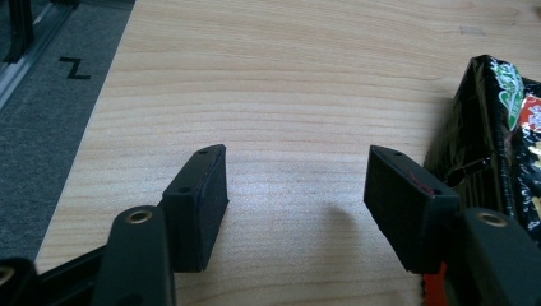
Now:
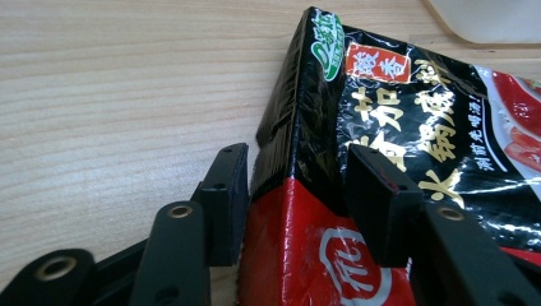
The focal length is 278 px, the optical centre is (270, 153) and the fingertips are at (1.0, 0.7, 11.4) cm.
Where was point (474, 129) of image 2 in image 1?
out of view
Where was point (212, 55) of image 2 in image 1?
[369, 90]
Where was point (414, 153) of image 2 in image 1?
out of view
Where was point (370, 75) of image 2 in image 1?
out of view
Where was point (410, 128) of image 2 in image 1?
out of view
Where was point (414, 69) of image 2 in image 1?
out of view
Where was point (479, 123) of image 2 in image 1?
out of view
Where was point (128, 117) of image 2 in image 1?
[302, 139]
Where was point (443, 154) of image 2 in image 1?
out of view
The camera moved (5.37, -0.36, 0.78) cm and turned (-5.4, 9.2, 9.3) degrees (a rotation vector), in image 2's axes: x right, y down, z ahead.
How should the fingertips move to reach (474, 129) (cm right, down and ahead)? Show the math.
In image 1: out of view, so can't triangulate
Depth ≈ 13.0 cm
Right of the camera = (x − centre x) × depth ÷ focal length = (474 − 270) × 13.0 ÷ 278 = 9.5 cm
Down from the camera = (y − centre y) × depth ÷ focal length = (129 − 153) × 13.0 ÷ 278 = -1.1 cm
Offset = (right, down, depth) − fingertips = (9.5, -1.1, 13.0) − (1.0, 0.7, 11.4) = (8.5, -1.8, 1.6) cm
Between the fingers? no
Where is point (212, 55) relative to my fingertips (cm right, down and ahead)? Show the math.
In image 1: (369, 90)
Lens distortion: small
Without the rotation = (369, 90) rotated by (5.4, -9.2, -9.3) degrees = (310, 53)
Shift in x = 310 − 212 = 98 px
Pixels from centre = 310 − 270 = 40 px
Depth = (focal length × move right − pixels from centre × move ahead) ÷ shift = (278 × 5.37 − 40 × 0.78) ÷ 98 = (1492.86 − 31.2) ÷ 98 = 1461.66 ÷ 98 = 14.9 cm
Right of the camera = (x − centre x) × depth ÷ focal length = (212 − 270) × 14.9 ÷ 278 = -3.1 cm
Down from the camera = (y − centre y) × depth ÷ focal length = (55 − 153) × 14.9 ÷ 278 = -5.3 cm
Offset = (right, down, depth) − fingertips = (-3.1, -5.3, 14.9) − (1.0, 0.7, 11.4) = (-4.1, -6.0, 3.5) cm
Between the fingers? no
